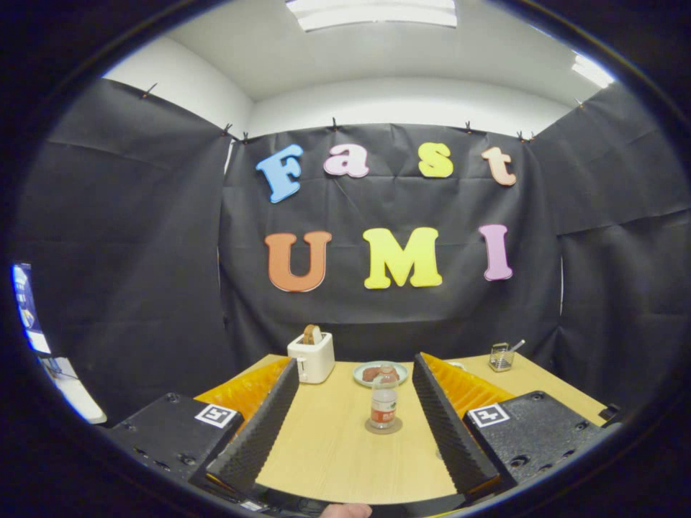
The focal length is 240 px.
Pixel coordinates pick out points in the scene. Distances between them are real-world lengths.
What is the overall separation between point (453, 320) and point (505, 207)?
0.731 metres

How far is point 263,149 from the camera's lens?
1.242 metres

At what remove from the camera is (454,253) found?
1012 mm

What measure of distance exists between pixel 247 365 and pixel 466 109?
93.73 inches

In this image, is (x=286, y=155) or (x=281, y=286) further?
(x=286, y=155)

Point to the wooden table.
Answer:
(334, 453)

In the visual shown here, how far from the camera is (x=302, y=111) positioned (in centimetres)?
149.1

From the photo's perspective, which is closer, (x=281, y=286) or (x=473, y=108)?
(x=281, y=286)

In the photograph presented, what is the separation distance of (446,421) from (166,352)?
109.6 centimetres

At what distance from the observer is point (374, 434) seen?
16.30 inches

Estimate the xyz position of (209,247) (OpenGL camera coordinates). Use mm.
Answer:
(-681, 75, -1046)

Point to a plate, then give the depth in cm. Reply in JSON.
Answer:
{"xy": [358, 376], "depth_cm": 73.9}

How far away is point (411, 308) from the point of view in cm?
98.0

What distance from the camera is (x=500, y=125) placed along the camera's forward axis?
3.794 ft

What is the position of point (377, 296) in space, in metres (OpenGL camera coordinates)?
(0.139, -0.184, -1.007)

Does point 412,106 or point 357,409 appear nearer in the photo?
point 357,409

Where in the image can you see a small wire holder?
(501,356)

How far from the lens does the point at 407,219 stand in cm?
107.5

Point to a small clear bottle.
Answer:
(384, 406)

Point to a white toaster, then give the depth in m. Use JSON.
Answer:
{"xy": [312, 355], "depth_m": 0.705}

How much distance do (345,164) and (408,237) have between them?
1.832ft

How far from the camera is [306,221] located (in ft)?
3.664
